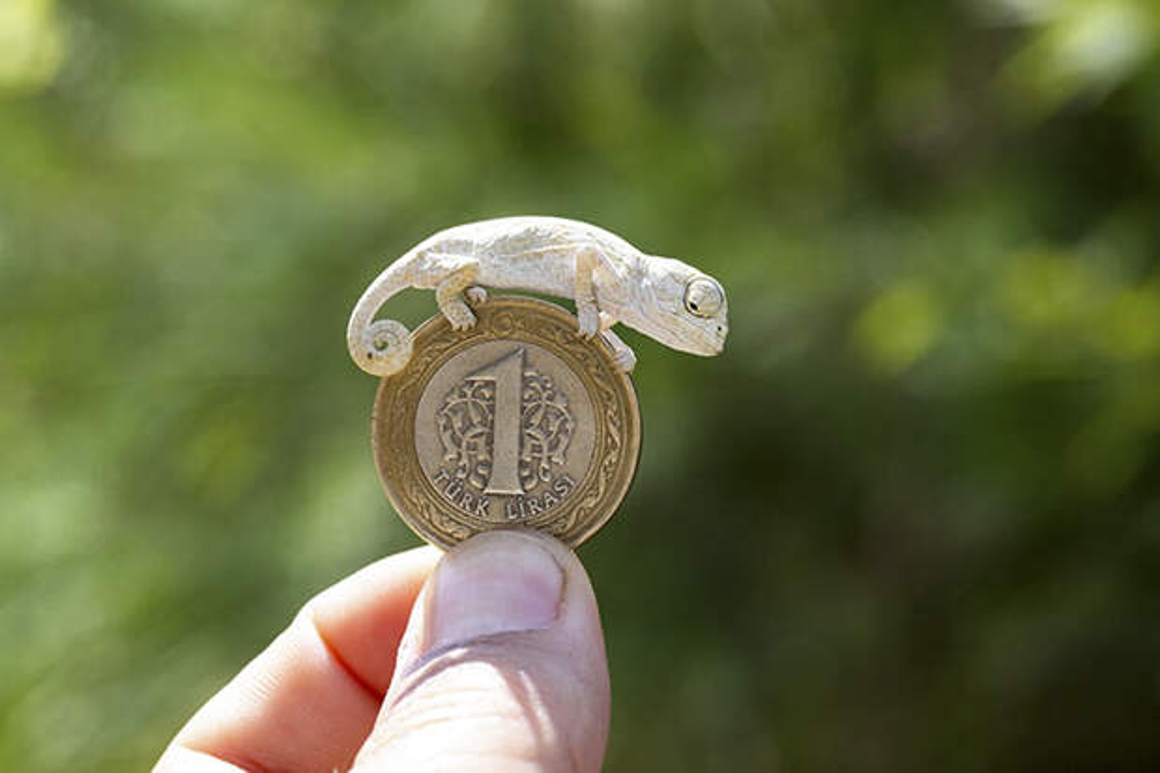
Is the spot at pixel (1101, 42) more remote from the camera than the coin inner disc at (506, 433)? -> yes
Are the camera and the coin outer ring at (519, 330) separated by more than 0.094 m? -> yes
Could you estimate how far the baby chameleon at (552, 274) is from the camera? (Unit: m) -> 0.148
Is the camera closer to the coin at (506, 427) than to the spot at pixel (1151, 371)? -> yes
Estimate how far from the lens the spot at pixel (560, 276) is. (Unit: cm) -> 14.8
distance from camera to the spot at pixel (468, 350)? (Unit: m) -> 0.150
